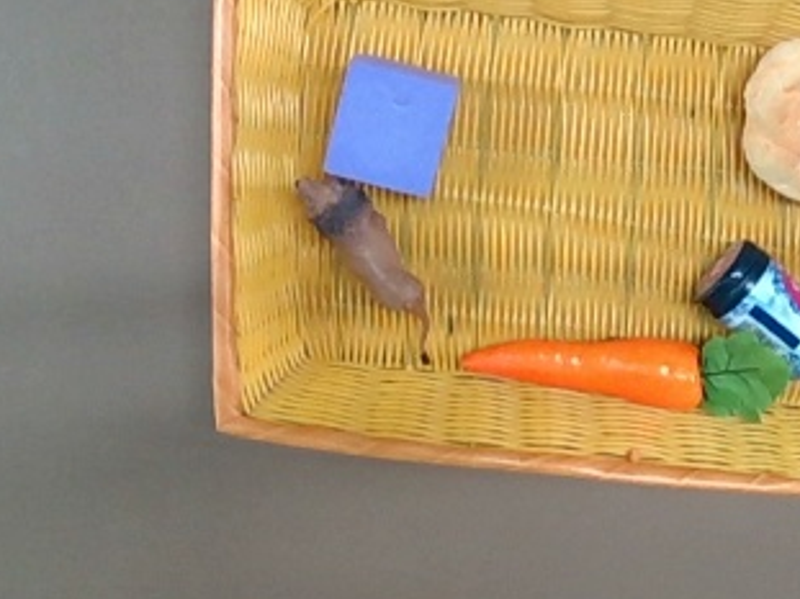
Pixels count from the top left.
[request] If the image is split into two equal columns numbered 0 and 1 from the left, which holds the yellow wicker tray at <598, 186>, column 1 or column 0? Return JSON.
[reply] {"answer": "column 1"}
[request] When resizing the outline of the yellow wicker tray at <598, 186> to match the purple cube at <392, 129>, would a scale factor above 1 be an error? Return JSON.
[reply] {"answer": "yes"}
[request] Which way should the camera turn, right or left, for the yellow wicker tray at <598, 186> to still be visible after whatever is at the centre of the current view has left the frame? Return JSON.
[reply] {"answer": "right"}
